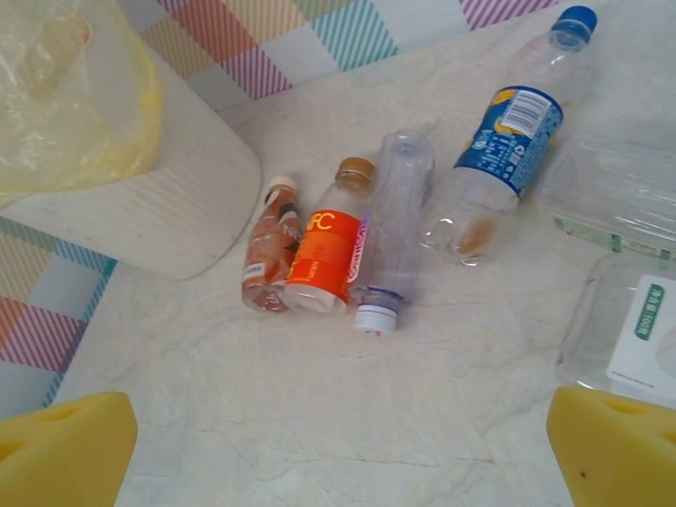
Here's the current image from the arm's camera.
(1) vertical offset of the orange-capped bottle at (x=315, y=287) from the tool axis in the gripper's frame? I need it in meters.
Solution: 0.102 m down.
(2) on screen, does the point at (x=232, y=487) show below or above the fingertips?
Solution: Below.
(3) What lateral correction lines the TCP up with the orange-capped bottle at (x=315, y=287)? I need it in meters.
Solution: 0.017 m left.
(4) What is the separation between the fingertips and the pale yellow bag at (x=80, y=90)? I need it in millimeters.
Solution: About 368 mm.
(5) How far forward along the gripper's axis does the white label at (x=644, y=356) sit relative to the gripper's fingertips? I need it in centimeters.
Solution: About 9.7 cm.
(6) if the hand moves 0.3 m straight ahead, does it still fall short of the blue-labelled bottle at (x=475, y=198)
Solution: Nope.
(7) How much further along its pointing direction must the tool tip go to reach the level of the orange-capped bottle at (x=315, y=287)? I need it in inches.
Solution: About 8.9 in.
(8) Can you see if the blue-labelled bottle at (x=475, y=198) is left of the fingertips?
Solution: Nope.
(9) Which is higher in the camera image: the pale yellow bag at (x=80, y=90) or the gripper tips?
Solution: The pale yellow bag at (x=80, y=90).
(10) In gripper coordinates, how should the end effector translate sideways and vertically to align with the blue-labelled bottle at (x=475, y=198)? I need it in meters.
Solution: 0.101 m right, 0.023 m down.
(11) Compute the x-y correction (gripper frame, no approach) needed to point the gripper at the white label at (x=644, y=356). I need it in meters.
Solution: 0.156 m right, 0.065 m down.
